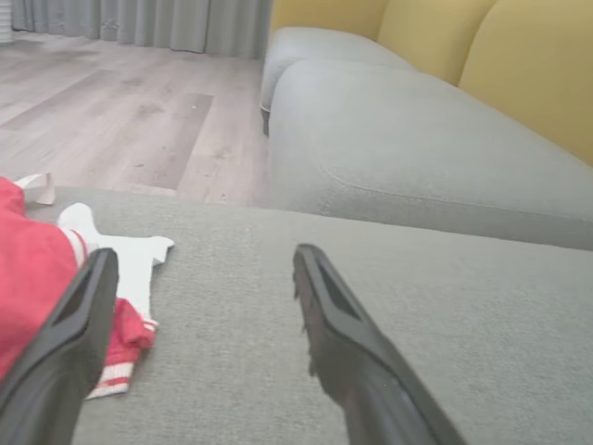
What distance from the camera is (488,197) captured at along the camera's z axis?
0.725 m

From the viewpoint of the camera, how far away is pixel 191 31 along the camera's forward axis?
3.580 meters

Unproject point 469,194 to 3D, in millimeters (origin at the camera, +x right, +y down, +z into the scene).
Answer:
(247, -42, 723)

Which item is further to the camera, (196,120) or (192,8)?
(192,8)

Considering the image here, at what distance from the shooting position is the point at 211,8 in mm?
3529

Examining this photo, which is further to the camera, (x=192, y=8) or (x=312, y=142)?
(x=192, y=8)

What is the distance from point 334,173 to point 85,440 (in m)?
0.572

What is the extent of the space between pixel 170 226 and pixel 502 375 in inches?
10.90

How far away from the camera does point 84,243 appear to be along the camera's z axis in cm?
28.9

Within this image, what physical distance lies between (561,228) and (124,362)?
68.2cm

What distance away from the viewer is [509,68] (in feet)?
4.613

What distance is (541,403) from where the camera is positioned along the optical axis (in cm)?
29.5

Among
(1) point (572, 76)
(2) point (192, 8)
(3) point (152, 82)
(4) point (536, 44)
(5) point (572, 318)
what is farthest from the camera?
(2) point (192, 8)

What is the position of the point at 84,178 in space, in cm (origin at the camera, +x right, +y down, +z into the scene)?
(-63.0, -13.3, 126.6)

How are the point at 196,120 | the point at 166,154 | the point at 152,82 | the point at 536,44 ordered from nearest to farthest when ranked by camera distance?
the point at 536,44 → the point at 166,154 → the point at 196,120 → the point at 152,82

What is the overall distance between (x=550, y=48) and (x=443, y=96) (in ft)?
0.875

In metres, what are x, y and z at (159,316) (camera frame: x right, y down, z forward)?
(-0.090, 0.063, 0.290)

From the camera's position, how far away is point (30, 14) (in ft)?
11.099

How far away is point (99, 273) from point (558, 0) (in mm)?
1509

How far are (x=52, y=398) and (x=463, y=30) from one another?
1.883m

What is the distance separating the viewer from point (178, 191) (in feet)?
4.288

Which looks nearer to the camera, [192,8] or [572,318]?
[572,318]

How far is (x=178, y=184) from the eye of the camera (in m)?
1.357
